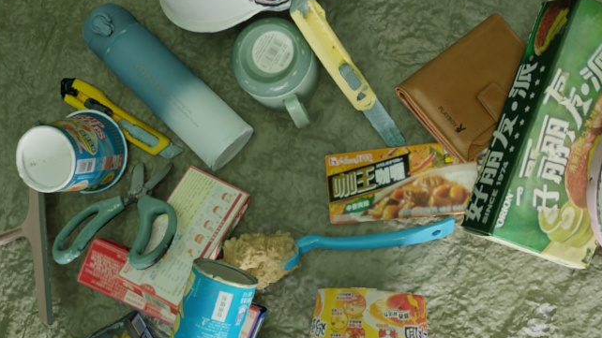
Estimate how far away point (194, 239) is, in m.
0.914
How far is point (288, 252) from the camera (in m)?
0.885
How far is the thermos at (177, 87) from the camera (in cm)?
94.8
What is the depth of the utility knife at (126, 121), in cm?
98.8
